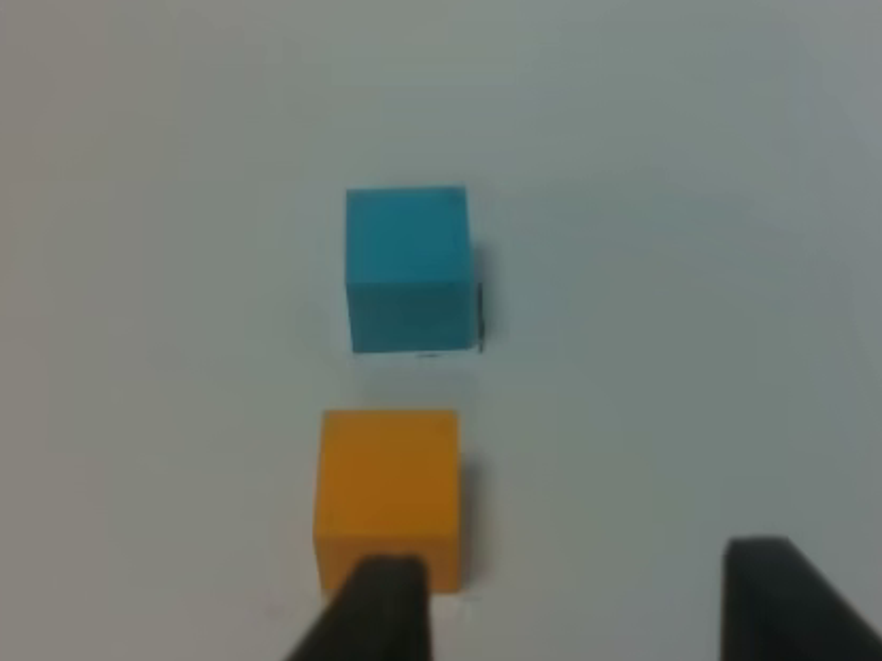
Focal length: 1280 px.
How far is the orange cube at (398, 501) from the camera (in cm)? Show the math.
Real span: about 4.1 cm
Edges: (316, 504), (465, 500)
Span in the image = sqrt((465 - 316)^2 + (504 - 500)^2) = 149 px
Distance = focal length * real span / span in the image = 1280 * 4.1 / 149 = 35.2 cm
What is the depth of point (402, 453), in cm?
36.2
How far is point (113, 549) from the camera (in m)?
0.381
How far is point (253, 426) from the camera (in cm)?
41.0
